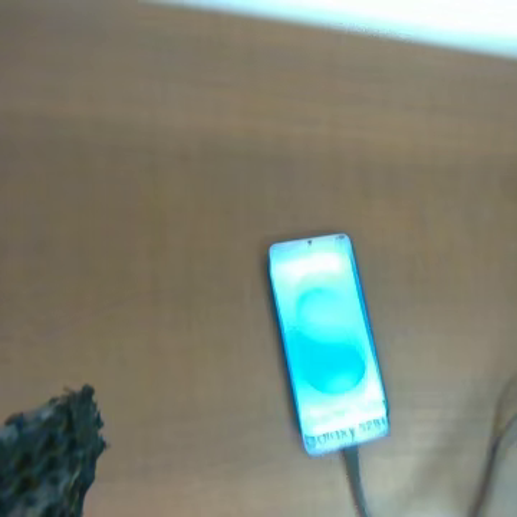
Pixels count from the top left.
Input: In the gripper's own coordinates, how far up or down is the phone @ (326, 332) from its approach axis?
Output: 14.7 centimeters down
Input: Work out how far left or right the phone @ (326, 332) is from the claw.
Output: 0.4 centimeters to the right
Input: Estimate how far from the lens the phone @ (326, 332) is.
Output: 37.8 centimeters
